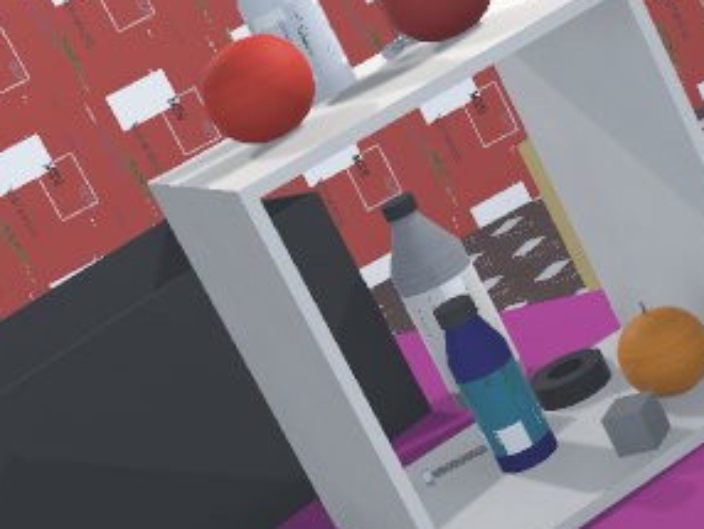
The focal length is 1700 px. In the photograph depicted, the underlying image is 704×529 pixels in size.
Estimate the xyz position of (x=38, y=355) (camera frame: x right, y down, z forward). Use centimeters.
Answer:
(-29.6, 8.6, 161.8)

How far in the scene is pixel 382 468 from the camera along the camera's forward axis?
1087 millimetres

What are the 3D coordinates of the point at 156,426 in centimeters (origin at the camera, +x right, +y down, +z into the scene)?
(-15.5, 12.9, 135.5)

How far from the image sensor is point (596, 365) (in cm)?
131.0

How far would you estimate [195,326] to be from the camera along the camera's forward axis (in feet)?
4.514

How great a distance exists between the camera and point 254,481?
139.6cm

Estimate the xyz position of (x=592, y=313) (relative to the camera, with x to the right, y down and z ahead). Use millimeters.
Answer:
(215, 44, 1518)

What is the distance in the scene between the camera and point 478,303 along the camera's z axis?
56.14 inches

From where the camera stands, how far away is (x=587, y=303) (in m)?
1.550

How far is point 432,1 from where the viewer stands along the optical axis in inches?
45.97

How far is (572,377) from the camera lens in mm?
1306

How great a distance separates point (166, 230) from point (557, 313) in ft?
1.315

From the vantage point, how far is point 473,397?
1.226m
